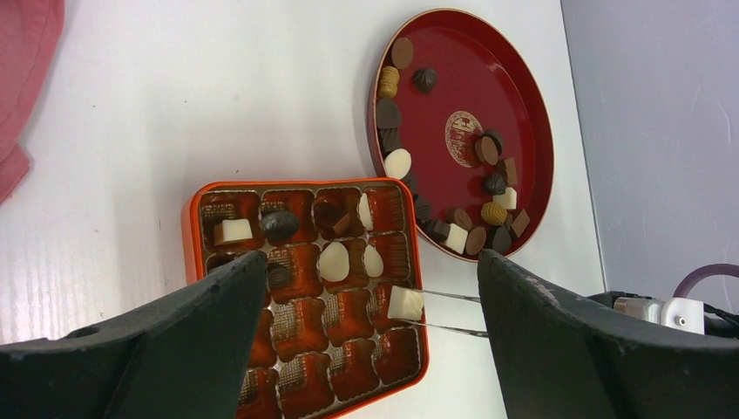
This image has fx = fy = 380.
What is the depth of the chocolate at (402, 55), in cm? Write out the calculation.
True size ≈ 3.4 cm
Edges: (402, 37), (402, 69)
Apparent size = 69 - 37 = 32 px
Depth = focal length * true size / apparent size = 380 * 3.4 / 32 = 40.4 cm
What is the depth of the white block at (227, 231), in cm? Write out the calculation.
True size ≈ 2.5 cm
Edges: (214, 234), (250, 228)
Apparent size = sqrt((250 - 214)^2 + (234 - 228)^2) = 36 px
Depth = focal length * true size / apparent size = 380 * 2.5 / 36 = 26.4 cm
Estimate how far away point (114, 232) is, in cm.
26.6
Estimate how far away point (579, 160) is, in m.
0.62
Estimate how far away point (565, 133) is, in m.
0.60
